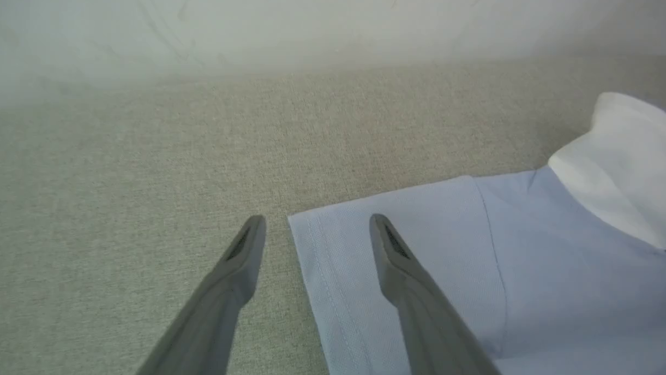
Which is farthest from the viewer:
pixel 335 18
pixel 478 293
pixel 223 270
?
pixel 335 18

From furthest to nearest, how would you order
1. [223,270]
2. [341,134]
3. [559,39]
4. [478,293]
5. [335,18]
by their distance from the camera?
[559,39]
[335,18]
[341,134]
[478,293]
[223,270]

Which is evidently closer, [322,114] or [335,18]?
[322,114]

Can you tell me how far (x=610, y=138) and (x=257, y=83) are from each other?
27.4 cm

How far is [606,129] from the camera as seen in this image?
0.558 ft

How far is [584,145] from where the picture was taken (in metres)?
0.18

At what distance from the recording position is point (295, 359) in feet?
0.48

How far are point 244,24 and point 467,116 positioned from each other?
0.26 metres

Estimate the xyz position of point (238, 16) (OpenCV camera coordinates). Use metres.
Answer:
(-0.104, -0.186, 0.284)

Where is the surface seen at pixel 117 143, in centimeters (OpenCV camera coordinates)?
(-17.2, -3.5, 20.6)

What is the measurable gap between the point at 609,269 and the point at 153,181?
1.093 feet

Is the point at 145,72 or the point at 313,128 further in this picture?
the point at 145,72

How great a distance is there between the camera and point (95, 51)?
0.950ft

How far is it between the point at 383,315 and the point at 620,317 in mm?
163

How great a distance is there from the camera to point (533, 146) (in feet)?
0.77

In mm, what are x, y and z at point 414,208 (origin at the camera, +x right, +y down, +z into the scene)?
(58, 15, 193)

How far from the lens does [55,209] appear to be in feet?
0.58

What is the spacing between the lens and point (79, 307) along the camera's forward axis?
15.1cm

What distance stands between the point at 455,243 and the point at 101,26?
0.40 metres

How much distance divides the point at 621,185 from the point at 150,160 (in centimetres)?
32.9

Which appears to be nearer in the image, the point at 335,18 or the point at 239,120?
the point at 239,120

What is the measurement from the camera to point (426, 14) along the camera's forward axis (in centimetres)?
31.7

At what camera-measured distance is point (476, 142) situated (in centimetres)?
23.0
